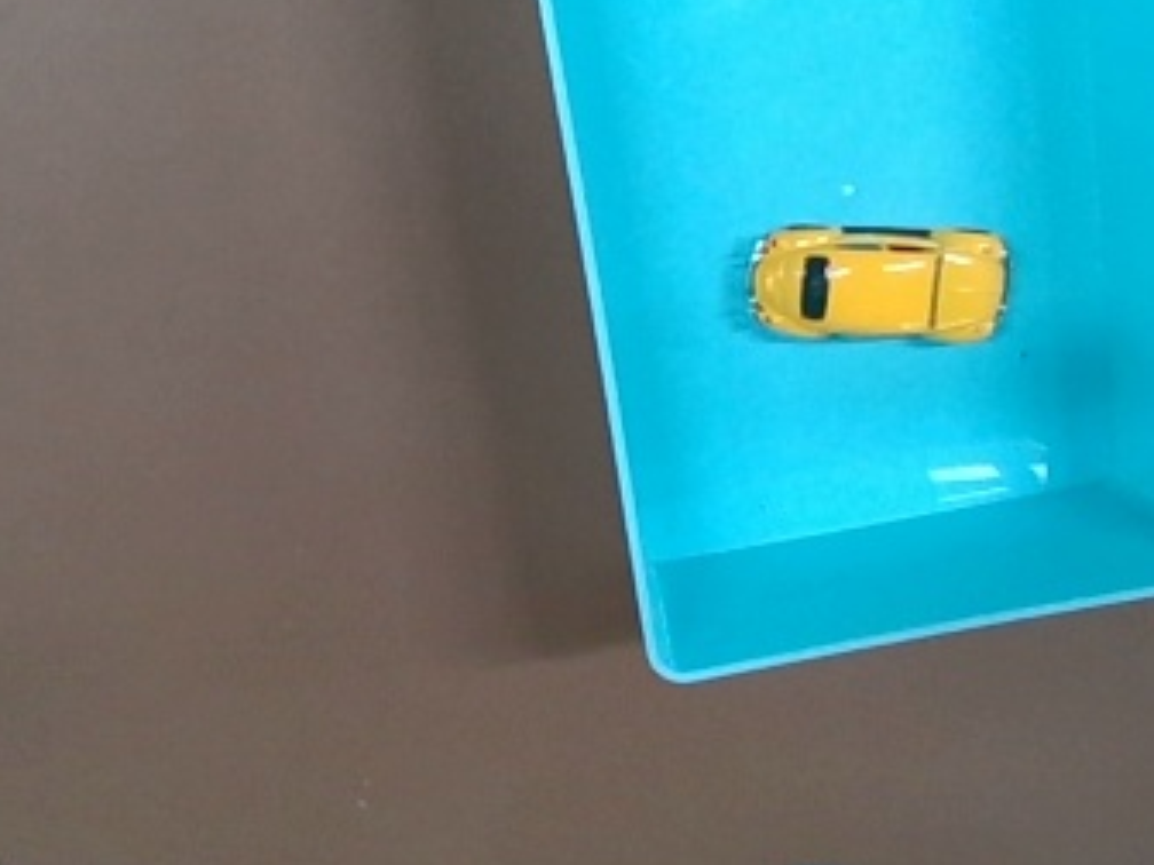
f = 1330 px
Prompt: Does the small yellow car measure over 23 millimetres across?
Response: yes

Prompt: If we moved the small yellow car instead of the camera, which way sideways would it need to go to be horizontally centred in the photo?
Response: left

